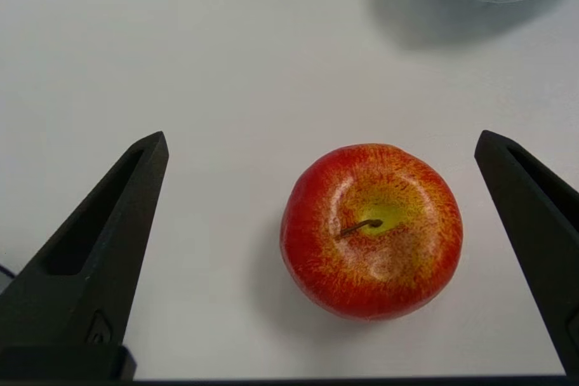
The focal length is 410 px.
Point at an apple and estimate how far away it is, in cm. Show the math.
Pixel: (370, 219)
Edges: (280, 232), (461, 232)
Apparent size = 461 − 280 = 181 px
Real size ≈ 7.4 cm
Depth = focal length × real size / apparent size = 410 × 7.4 / 181 = 16.8 cm
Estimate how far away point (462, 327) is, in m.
0.21
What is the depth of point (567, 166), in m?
0.23
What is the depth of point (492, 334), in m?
0.20
